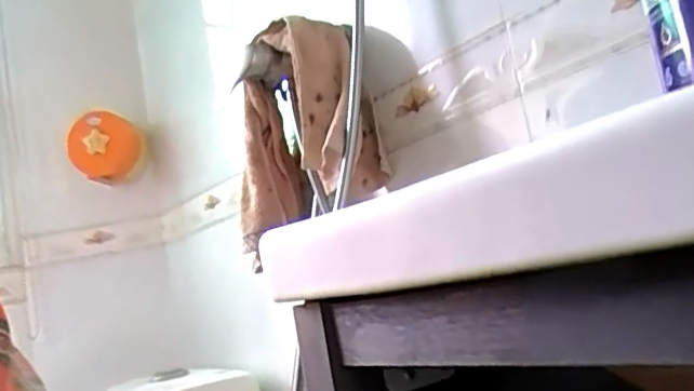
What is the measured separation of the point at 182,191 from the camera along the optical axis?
1429mm

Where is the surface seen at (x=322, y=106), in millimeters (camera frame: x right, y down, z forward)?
(-30, -111, 789)

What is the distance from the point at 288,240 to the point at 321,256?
1.16 inches

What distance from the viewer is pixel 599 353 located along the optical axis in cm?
20.6

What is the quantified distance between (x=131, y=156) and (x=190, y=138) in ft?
0.437

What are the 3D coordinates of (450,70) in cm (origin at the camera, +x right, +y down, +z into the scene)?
(14.7, -17.8, 90.7)

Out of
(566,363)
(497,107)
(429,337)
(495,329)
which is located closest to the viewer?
(566,363)

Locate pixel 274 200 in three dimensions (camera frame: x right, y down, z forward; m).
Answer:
(-0.104, 0.007, 0.903)

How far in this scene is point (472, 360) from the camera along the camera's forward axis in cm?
25.0

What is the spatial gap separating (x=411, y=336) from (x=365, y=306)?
34 mm

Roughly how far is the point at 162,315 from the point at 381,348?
1225 mm

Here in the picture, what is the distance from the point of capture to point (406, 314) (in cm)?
28.0

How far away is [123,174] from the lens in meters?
1.364

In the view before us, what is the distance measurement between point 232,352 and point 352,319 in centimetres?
116.1

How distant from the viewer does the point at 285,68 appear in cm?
83.4

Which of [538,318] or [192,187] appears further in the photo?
[192,187]

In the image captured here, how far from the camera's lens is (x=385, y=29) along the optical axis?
3.281ft

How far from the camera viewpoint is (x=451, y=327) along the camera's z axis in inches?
10.15

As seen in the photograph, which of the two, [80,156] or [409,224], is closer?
[409,224]

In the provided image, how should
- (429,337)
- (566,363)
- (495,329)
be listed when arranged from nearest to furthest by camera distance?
1. (566,363)
2. (495,329)
3. (429,337)

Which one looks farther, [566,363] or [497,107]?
[497,107]

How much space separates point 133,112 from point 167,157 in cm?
12.1

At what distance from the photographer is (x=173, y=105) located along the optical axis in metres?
1.414
